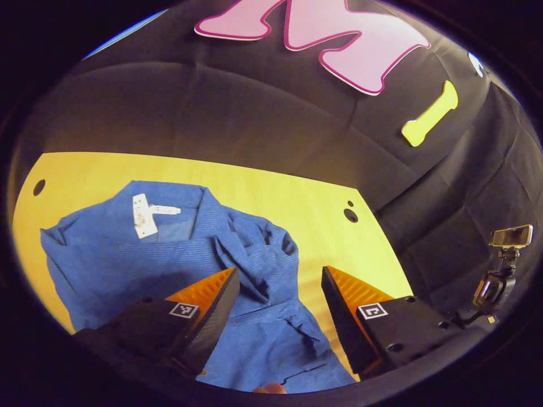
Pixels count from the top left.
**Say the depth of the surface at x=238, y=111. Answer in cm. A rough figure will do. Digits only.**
29

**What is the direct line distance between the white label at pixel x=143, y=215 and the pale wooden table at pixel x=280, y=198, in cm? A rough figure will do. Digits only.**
31

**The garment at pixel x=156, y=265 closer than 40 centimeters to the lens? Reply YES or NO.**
YES

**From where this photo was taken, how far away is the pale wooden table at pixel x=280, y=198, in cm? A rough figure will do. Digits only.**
44

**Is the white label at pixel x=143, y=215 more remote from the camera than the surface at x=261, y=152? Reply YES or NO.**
NO

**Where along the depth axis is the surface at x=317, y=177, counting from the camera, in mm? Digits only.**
512

